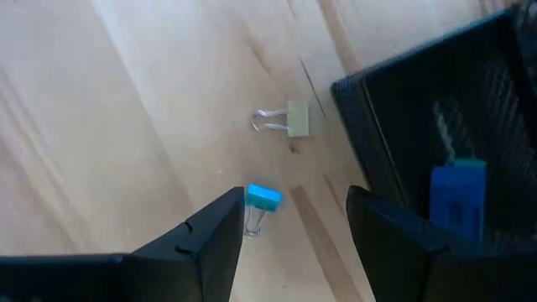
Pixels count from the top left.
<question>If a card slides sideways across the lens and the blue block seen at <456, 198> is still visible after the pale clip is hidden, which side did the card come from, left or right? Format: JSON</question>
<answer>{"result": "left"}</answer>
<question>If I tell someone standing where the camera is to look right of the blue block seen at <456, 198> to find the pale clip, is that correct advice? Format: JSON</question>
<answer>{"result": "no"}</answer>
<question>Suppose a robot must pull the black organizer seen at <436, 126>, not push it, so it lines up with the image centre. Which side of the black organizer seen at <436, 126> should the gripper hold, left or right? Format: JSON</question>
<answer>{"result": "left"}</answer>
